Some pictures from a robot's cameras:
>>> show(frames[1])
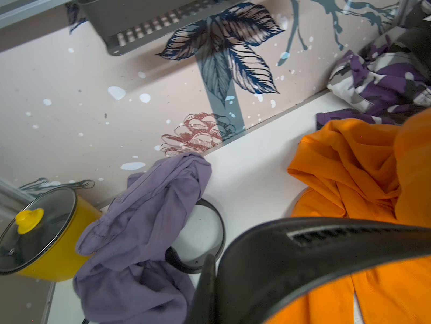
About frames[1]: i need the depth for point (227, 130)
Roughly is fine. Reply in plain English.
That's 60 cm.
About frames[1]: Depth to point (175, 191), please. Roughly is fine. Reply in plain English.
Maybe 39 cm.
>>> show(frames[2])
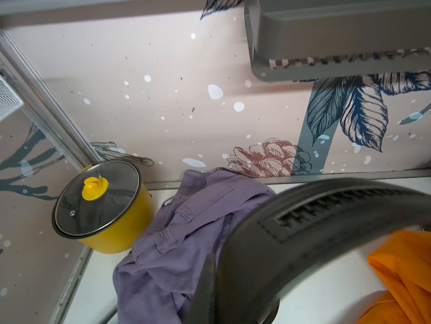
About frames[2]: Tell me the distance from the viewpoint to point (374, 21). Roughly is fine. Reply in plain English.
Looks like 15 cm.
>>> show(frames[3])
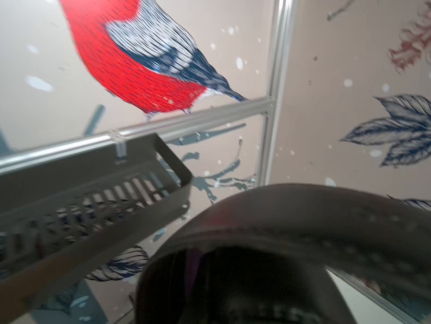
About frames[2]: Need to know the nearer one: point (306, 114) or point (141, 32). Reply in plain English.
The nearer one is point (141, 32).
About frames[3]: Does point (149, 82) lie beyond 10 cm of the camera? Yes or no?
yes
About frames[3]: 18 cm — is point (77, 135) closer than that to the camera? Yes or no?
no
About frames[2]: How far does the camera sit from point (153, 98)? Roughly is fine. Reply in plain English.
It's roughly 39 cm from the lens.
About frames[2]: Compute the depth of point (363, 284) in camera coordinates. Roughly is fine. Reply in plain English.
Close to 34 cm.
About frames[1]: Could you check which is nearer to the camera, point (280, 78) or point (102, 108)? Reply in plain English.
That's point (102, 108).
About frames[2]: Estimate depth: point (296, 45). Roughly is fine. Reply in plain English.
Roughly 16 cm.
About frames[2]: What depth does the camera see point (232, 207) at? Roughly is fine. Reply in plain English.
Looks like 34 cm.
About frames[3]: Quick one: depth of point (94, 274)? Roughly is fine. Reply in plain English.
About 39 cm.
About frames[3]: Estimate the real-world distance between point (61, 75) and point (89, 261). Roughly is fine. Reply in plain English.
It's about 24 cm.
